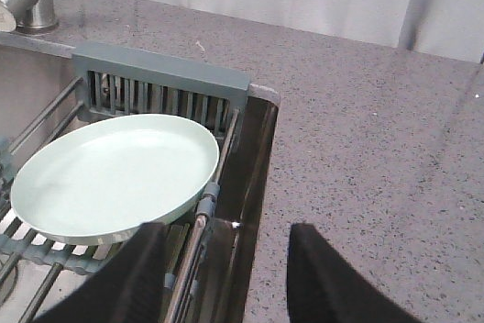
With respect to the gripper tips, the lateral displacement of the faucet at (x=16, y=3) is 21.0 centimeters to the left.
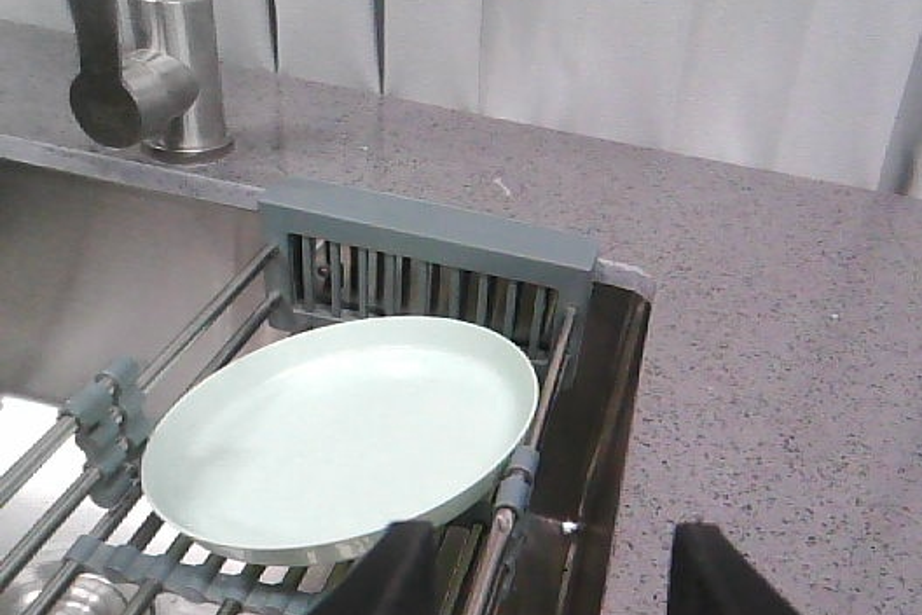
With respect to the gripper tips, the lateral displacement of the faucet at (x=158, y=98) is 20.9 centimeters to the left.
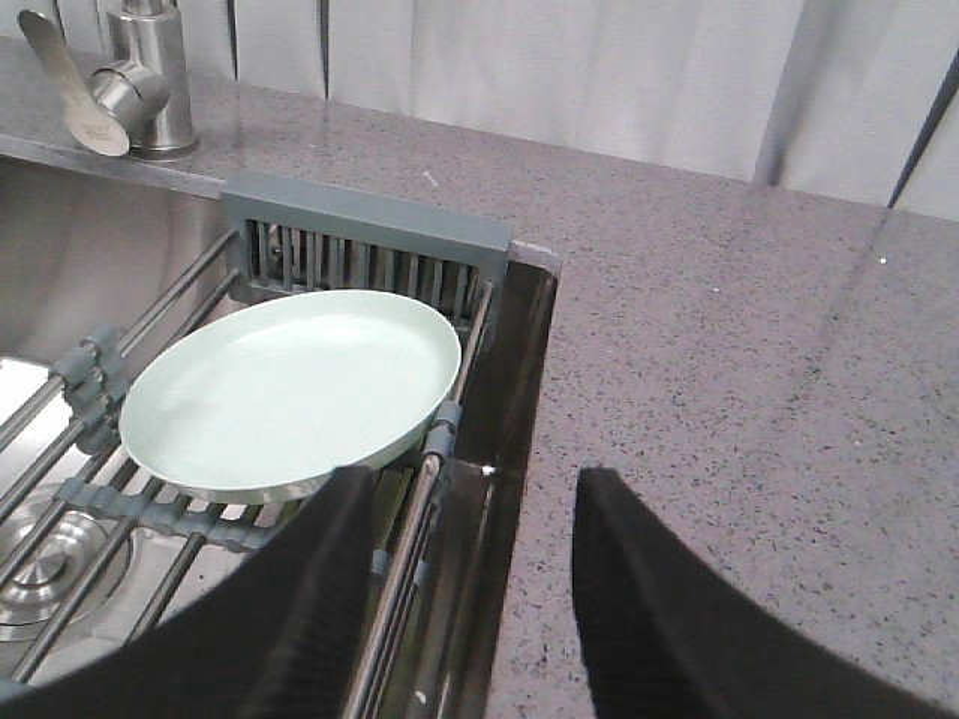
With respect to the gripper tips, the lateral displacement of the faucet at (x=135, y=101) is 20.9 centimeters to the left.
